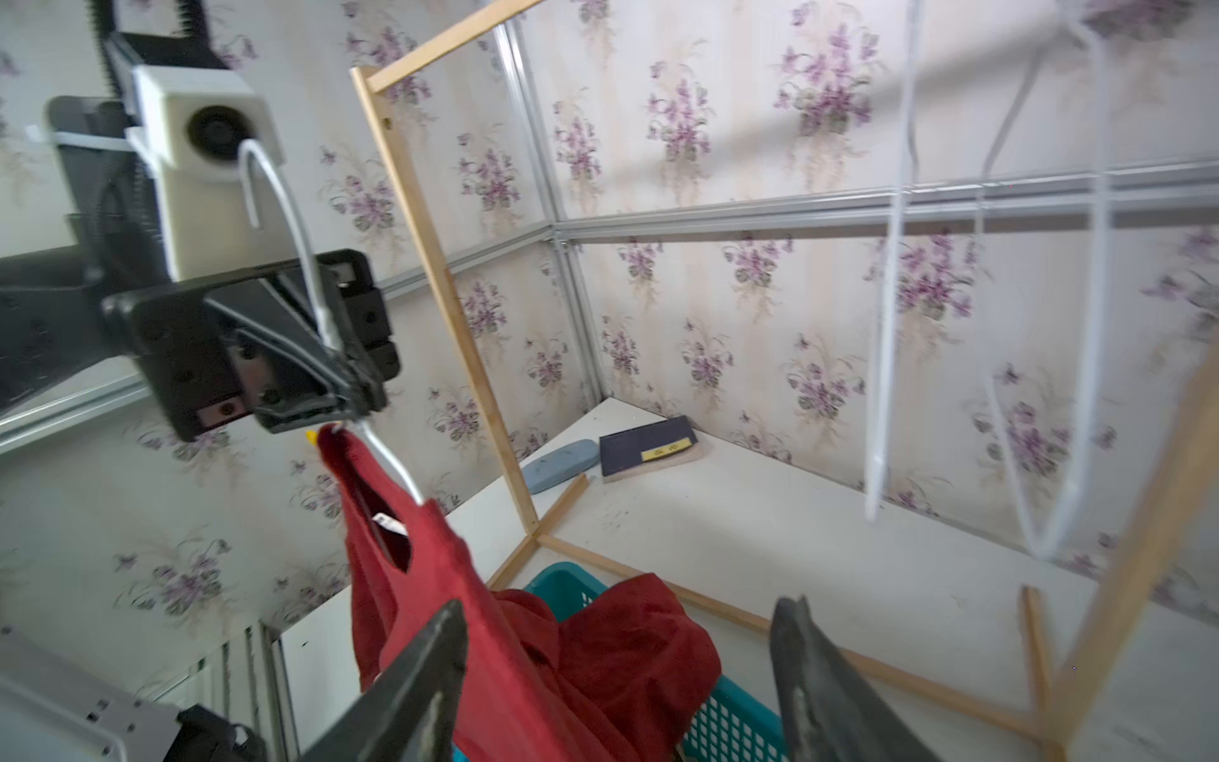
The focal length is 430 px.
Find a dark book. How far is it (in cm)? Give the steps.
Pixel: (658, 446)
Edge pixels: (600, 460), (695, 435)
Span in pixels = √((695 − 600)² + (460 − 435)²) = 98 px
Real span ≈ 18.3 cm
Depth = focal length × real span / span in pixels = 430 × 18.3 / 98 = 80.3 cm
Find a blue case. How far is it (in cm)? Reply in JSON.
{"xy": [573, 458], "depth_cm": 80.7}
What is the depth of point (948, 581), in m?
0.492
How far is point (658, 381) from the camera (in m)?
0.907
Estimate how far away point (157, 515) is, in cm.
58.7
